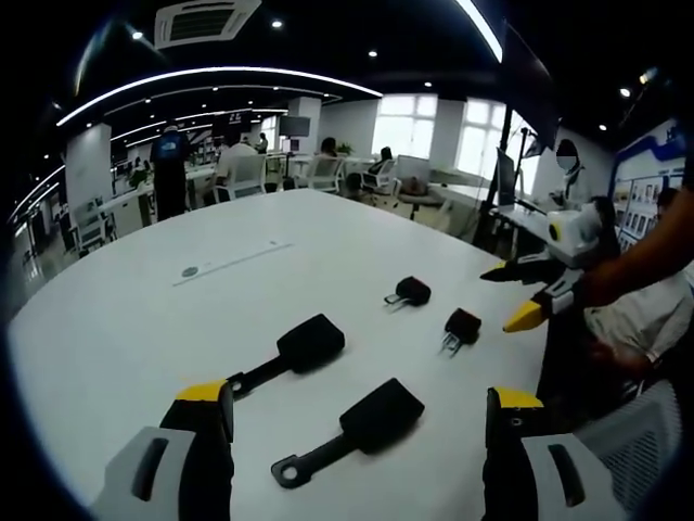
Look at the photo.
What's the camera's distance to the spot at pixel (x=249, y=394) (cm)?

approximately 21.2 cm

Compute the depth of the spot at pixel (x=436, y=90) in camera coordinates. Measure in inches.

approximately 144.5 in

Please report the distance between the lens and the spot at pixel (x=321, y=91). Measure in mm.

approximately 4630 mm

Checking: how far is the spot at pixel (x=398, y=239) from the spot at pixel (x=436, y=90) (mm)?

approximately 5394 mm

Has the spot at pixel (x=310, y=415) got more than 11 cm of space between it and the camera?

yes

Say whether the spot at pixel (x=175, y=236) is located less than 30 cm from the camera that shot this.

no

